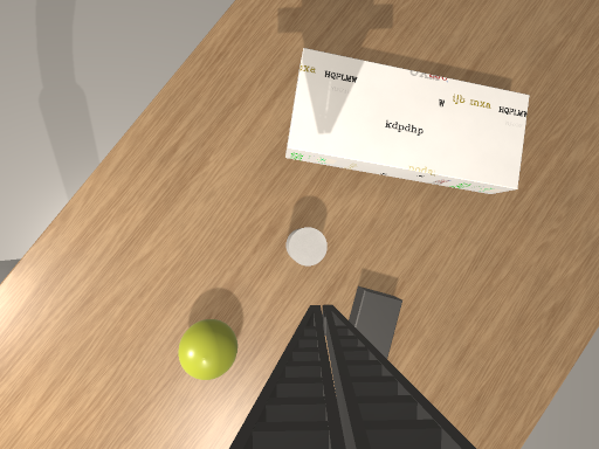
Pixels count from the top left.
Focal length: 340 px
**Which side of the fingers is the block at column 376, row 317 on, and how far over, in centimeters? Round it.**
7 centimeters right

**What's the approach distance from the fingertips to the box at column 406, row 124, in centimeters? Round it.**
20 centimeters

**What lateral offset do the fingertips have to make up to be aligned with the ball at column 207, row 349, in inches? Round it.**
4 inches left

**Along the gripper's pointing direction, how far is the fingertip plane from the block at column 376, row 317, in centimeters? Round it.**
18 centimeters

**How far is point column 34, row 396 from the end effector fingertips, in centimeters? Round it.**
36 centimeters

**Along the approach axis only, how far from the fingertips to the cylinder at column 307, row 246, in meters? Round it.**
0.17 meters

